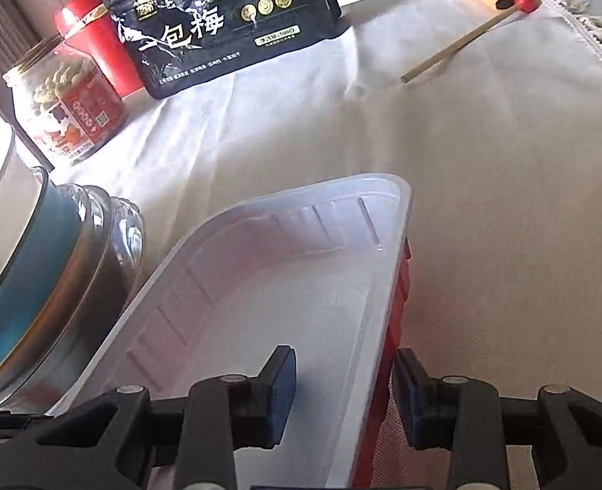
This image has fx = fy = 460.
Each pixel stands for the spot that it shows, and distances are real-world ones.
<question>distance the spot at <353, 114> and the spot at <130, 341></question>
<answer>Approximately 232 millimeters.</answer>
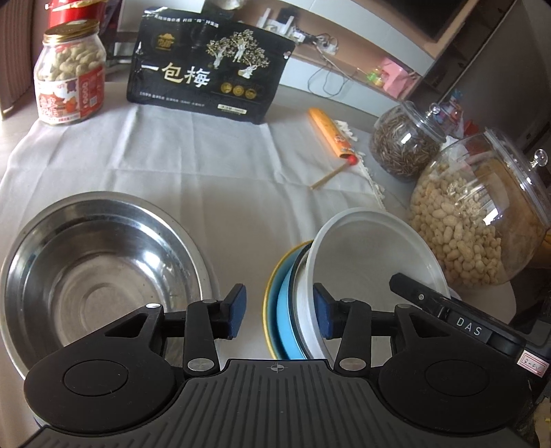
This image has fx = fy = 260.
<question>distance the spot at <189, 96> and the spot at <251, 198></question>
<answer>Approximately 198 millimeters.</answer>
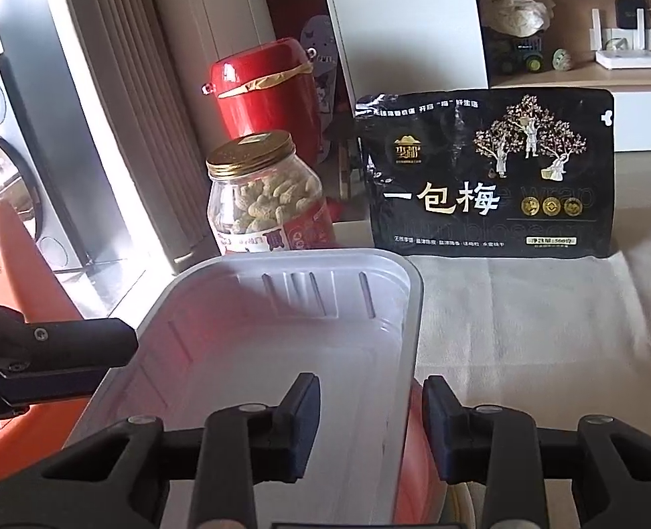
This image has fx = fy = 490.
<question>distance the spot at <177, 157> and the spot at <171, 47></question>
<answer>Approximately 369 millimeters.</answer>
